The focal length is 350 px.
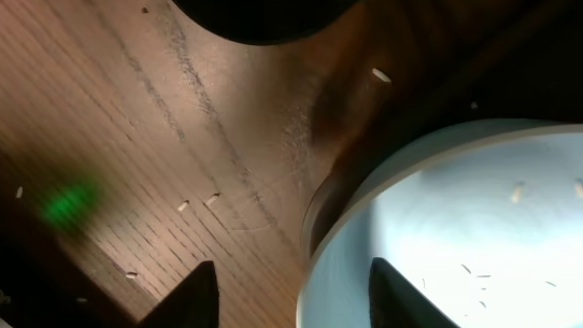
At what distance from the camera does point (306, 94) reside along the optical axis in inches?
4.95

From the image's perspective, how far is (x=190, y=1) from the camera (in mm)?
116

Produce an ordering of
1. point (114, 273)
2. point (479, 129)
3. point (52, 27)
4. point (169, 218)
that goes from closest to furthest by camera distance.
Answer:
point (479, 129)
point (52, 27)
point (169, 218)
point (114, 273)

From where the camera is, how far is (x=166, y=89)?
13.5 cm

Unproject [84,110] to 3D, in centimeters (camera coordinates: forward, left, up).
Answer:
(14.5, 8.6, 2.2)

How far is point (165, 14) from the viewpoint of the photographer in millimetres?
124

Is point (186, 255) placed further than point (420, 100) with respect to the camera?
Yes

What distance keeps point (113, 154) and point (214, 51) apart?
0.066 metres

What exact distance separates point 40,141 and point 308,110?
0.122 metres

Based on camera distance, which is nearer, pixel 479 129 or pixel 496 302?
pixel 479 129

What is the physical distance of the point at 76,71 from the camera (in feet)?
0.456

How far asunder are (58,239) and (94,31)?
10.9cm

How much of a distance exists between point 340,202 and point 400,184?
0.025 m

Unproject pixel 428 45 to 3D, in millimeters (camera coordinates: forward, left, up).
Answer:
(112, -44, 38)

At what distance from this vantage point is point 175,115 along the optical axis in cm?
13.9

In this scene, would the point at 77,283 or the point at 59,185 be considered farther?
the point at 77,283

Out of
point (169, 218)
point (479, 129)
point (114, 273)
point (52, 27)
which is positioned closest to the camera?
point (479, 129)

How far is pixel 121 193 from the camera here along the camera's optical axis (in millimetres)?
159

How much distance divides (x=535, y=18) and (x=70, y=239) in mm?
214

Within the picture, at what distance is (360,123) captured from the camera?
4.95 inches

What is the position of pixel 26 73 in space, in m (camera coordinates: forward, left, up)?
(0.143, 0.109, 0.037)

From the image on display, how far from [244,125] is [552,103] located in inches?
4.12

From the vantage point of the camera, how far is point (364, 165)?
5.06 inches
